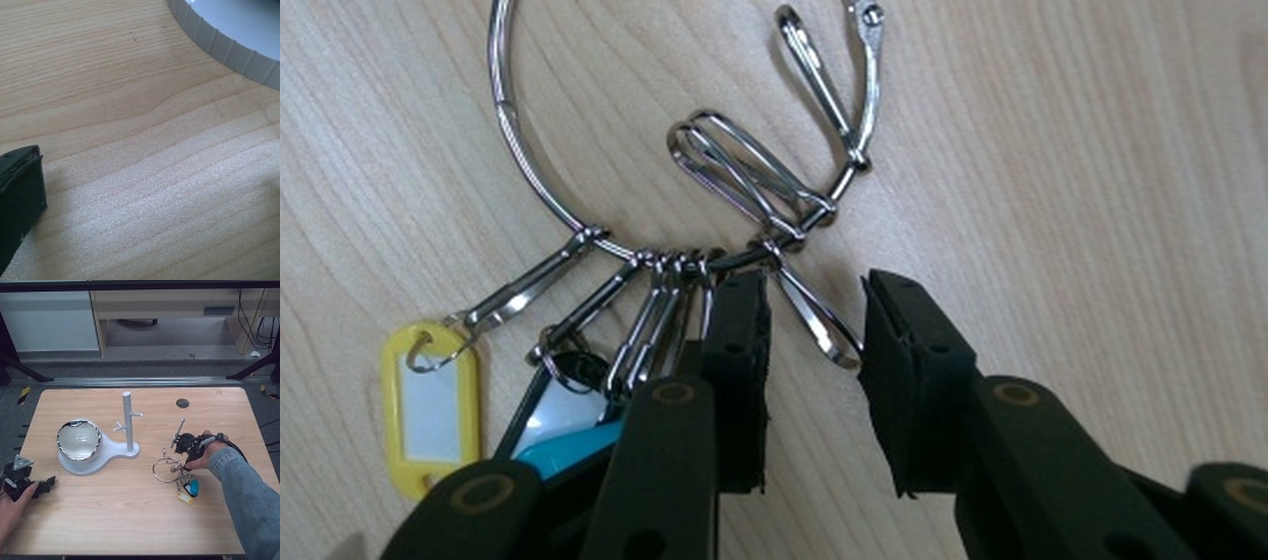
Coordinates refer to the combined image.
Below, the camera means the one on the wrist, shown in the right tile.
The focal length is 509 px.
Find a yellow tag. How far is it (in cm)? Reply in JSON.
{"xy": [425, 409], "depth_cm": 12.0}
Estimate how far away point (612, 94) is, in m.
0.114
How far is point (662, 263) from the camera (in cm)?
11.8
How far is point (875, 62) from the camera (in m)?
0.114
